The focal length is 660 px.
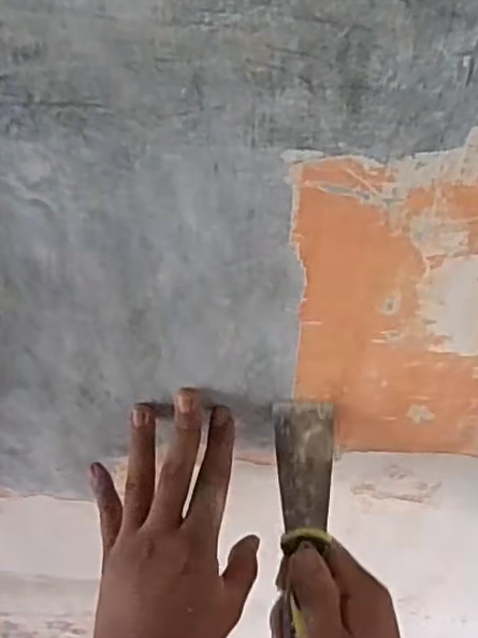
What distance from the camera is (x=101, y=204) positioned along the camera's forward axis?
289 mm

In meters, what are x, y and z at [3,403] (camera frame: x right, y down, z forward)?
(-0.150, 0.054, 0.414)

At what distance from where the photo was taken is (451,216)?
0.288m

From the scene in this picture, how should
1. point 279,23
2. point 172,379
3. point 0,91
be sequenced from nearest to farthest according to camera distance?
point 279,23, point 0,91, point 172,379

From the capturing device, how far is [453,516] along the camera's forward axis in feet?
1.718

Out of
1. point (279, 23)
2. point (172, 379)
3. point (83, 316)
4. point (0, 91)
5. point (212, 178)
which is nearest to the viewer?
point (279, 23)

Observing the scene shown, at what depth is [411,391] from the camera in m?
0.388

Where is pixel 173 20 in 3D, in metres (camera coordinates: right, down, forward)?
(-0.022, -0.100, 0.226)

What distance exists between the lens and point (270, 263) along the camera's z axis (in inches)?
12.32

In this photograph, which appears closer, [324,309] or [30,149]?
[30,149]

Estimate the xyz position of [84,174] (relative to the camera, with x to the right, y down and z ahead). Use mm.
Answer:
(-64, -60, 276)

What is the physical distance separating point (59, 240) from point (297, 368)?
5.88 inches

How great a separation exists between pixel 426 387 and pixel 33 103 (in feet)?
0.857

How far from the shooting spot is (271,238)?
11.86 inches

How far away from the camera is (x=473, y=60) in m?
0.233

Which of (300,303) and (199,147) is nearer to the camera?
(199,147)

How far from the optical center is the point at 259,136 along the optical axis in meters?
0.260

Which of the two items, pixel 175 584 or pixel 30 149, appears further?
pixel 175 584

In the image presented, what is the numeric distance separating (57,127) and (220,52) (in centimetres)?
7.1

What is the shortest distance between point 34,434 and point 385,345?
242 millimetres

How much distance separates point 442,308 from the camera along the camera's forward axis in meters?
0.331

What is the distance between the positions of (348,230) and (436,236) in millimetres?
40

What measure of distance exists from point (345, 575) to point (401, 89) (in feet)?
0.971
